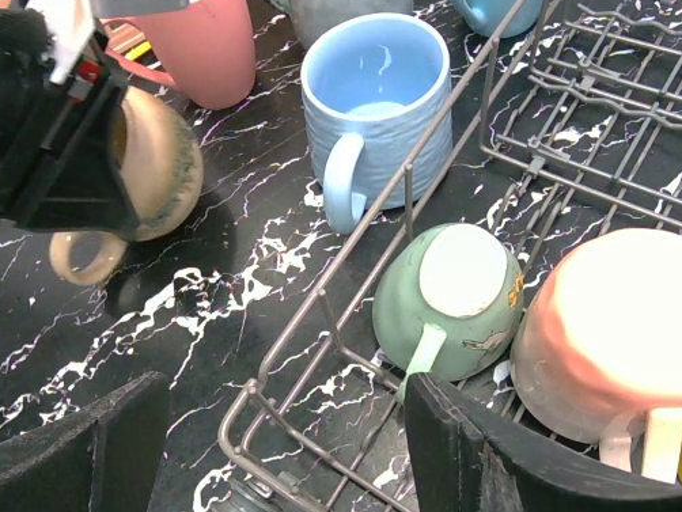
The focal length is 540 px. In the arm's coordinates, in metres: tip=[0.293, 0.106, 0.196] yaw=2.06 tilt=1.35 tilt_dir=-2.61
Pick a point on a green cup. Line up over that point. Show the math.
Green cup: at (446, 308)
Where the gripper would land: (347, 486)
Offset right in the picture: about 0.059 m
Offset up in the picture: about 0.072 m
Picture right, in the arm's axes = (cos(yaw), sin(yaw)) = (cos(2.06), sin(2.06)) = (-0.470, 0.883)
Picture up, in the arm's axes = (-sin(yaw), cos(yaw)) = (-0.883, -0.470)
Move = offset right * picture right + offset up * picture up = 0.059 * (-0.470, 0.883) + 0.072 * (-0.883, -0.470) = (-0.091, 0.018) m
Goal = tip + move = (0.293, 0.106) + (-0.091, 0.018) = (0.202, 0.124) m
Length of the move = sqrt((-0.091)^2 + 0.018^2) = 0.093 m
Lined up before moving (within 0.02 m)? 0.093 >= 0.02, so no
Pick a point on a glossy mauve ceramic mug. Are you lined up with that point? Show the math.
Glossy mauve ceramic mug: at (633, 333)
Where the gripper would land: (347, 486)
Offset right in the picture: about 0.129 m
Offset up in the picture: about 0.040 m
Picture right, in the arm's axes = (cos(yaw), sin(yaw)) = (cos(2.06), sin(2.06)) = (-0.470, 0.883)
Picture up, in the arm's axes = (-sin(yaw), cos(yaw)) = (-0.883, -0.470)
Move = offset right * picture right + offset up * picture up = 0.129 * (-0.470, 0.883) + 0.040 * (-0.883, -0.470) = (-0.096, 0.095) m
Goal = tip + move = (0.293, 0.106) + (-0.096, 0.095) = (0.197, 0.201) m
Length of the move = sqrt((-0.096)^2 + 0.095^2) = 0.135 m
Lined up (within 0.02 m)? 0.135 >= 0.02, so no
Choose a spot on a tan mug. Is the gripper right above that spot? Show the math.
Tan mug: at (156, 147)
Where the gripper would land: (347, 486)
Offset right in the picture: about -0.103 m
Offset up in the picture: about 0.192 m
Picture right, in the arm's axes = (cos(yaw), sin(yaw)) = (cos(2.06), sin(2.06)) = (-0.470, 0.883)
Picture up, in the arm's axes = (-sin(yaw), cos(yaw)) = (-0.883, -0.470)
Move = offset right * picture right + offset up * picture up = -0.103 * (-0.470, 0.883) + 0.192 * (-0.883, -0.470) = (-0.121, -0.181) m
Goal = tip + move = (0.293, 0.106) + (-0.121, -0.181) = (0.172, -0.075) m
Length of the move = sqrt((-0.121)^2 + (-0.181)^2) = 0.218 m
Lined up (within 0.02 m)? 0.218 >= 0.02, so no
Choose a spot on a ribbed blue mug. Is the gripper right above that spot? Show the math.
Ribbed blue mug: at (377, 72)
Where the gripper would land: (347, 486)
Offset right in the picture: about 0.035 m
Offset up in the picture: about 0.268 m
Picture right, in the arm's axes = (cos(yaw), sin(yaw)) = (cos(2.06), sin(2.06)) = (-0.470, 0.883)
Picture up, in the arm's axes = (-sin(yaw), cos(yaw)) = (-0.883, -0.470)
Move = offset right * picture right + offset up * picture up = 0.035 * (-0.470, 0.883) + 0.268 * (-0.883, -0.470) = (-0.253, -0.095) m
Goal = tip + move = (0.293, 0.106) + (-0.253, -0.095) = (0.040, 0.011) m
Length of the move = sqrt((-0.253)^2 + (-0.095)^2) = 0.270 m
Lined up (within 0.02 m)? 0.270 >= 0.02, so no
